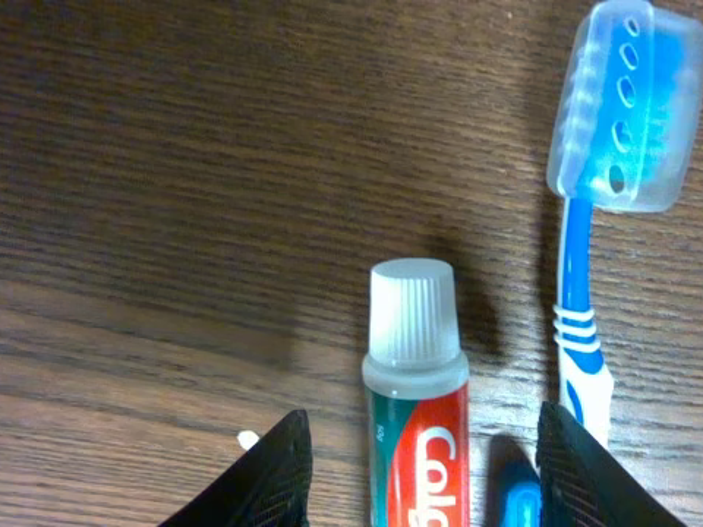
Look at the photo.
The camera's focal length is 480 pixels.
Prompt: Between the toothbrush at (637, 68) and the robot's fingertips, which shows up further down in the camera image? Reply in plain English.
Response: In the camera image, the robot's fingertips appear further down.

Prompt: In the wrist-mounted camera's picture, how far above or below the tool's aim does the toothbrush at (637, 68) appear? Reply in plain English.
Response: Viewed through the wrist-mounted camera, the toothbrush at (637, 68) is displaced vertically from the gripper's boresight by 6.8 cm up.

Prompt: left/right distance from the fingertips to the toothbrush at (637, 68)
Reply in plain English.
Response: In the left-right direction, the toothbrush at (637, 68) is displaced from the claw by 4.1 cm right.

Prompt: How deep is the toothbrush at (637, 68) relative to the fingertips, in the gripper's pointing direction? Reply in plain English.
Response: Moving straight along its axis, the tool tip reaches the level of the toothbrush at (637, 68) after 1.9 cm.

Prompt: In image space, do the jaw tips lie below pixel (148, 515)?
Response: No.

